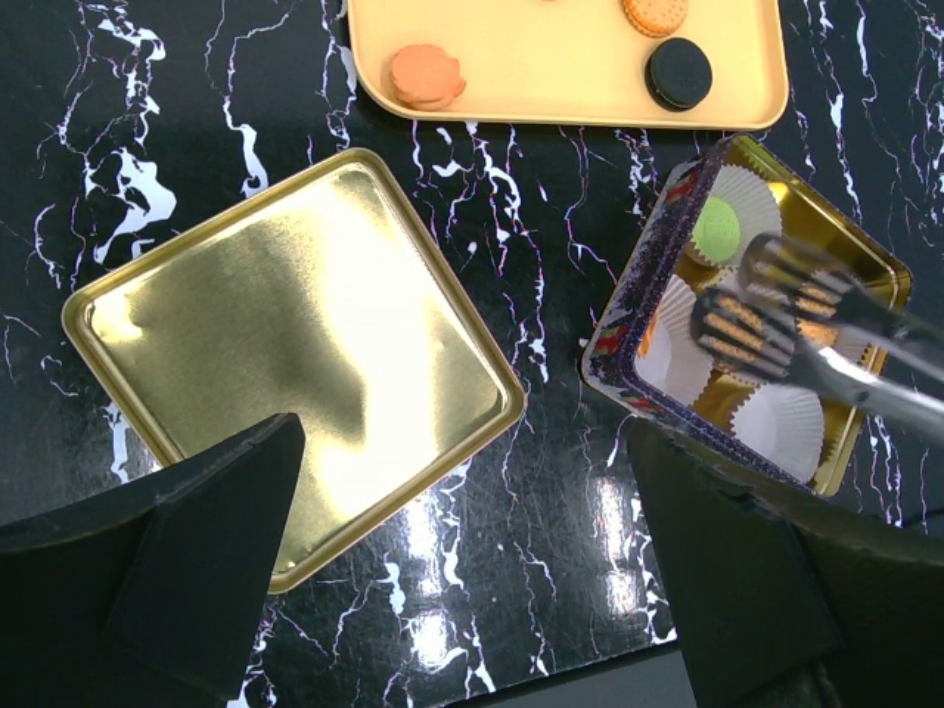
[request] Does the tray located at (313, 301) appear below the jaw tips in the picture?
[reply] no
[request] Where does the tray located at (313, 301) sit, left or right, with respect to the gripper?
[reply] left
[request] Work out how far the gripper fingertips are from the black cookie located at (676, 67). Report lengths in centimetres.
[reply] 33.8 cm
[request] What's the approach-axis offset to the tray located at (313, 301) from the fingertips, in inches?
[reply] 5.5 in
